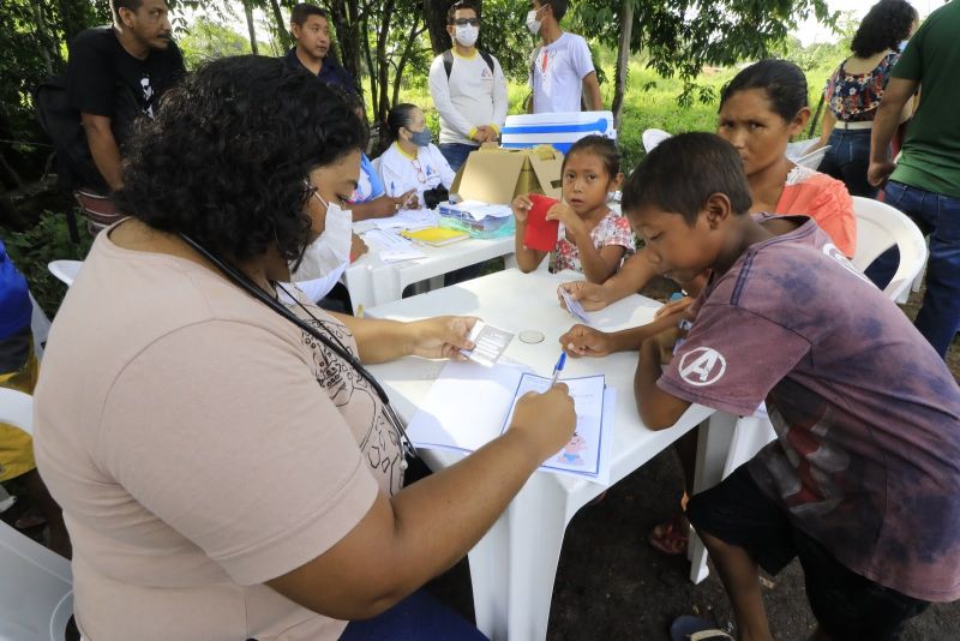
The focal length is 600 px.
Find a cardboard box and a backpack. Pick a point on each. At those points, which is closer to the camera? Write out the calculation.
Cardboard box: at (509, 174), depth ≈ 222.5 cm
Backpack: at (66, 136), depth ≈ 202.2 cm
Comparison: 202.2 < 222.5
Closer: backpack
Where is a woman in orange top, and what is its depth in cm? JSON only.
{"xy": [773, 190], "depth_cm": 156.2}
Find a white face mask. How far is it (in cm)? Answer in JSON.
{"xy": [328, 246], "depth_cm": 104.6}
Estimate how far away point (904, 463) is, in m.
0.94
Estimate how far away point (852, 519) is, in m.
0.99
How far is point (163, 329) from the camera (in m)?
0.67
